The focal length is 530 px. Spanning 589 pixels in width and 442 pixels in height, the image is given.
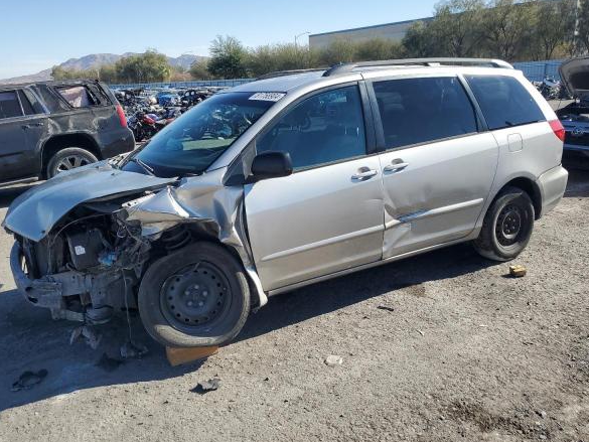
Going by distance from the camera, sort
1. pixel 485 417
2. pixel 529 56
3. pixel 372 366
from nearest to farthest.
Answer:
pixel 485 417, pixel 372 366, pixel 529 56

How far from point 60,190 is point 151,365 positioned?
1360mm

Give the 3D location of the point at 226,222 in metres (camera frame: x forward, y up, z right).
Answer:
(3.45, -0.01, -0.45)

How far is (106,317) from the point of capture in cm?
358

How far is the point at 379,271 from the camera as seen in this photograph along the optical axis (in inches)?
199

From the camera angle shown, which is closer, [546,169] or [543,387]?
[543,387]

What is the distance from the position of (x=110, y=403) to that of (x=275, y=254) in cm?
141

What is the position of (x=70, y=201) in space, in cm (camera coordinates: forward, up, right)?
(333, 12, -143)

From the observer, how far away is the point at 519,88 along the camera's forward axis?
16.6 feet

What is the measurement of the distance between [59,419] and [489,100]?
4.27 metres

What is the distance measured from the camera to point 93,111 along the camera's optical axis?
906 centimetres

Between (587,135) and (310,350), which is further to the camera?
(587,135)

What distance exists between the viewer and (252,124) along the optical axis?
3.73 m

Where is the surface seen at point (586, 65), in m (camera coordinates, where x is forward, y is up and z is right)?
(8.19, 2.41, 4.54)

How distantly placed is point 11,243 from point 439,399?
217 inches

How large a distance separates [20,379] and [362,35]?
76981 millimetres

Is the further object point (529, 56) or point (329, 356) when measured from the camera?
point (529, 56)

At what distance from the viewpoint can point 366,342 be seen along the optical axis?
380 centimetres

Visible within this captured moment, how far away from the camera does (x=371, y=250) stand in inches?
162

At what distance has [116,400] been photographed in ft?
10.7

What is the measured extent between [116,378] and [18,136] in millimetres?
6274

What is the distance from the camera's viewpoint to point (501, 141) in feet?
15.4

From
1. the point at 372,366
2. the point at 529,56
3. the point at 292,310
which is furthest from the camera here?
the point at 529,56
